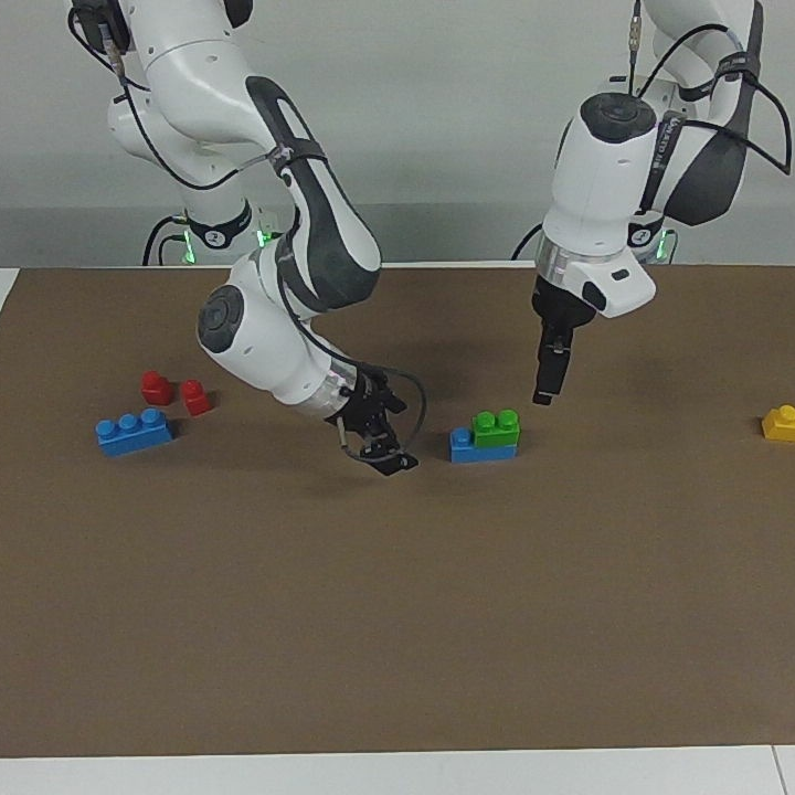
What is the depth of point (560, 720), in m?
0.801
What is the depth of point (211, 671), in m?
0.828
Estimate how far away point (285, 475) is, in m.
0.988
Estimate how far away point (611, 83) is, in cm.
114.1
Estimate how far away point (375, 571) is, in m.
0.906
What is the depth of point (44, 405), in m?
1.048
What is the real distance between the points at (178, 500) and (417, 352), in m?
0.436
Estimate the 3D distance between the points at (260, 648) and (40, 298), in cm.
74.8
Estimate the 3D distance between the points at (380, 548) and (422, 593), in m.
0.084
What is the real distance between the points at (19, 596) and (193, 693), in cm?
27.4
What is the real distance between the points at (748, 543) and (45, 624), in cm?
93.1
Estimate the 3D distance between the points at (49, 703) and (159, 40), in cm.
76.2
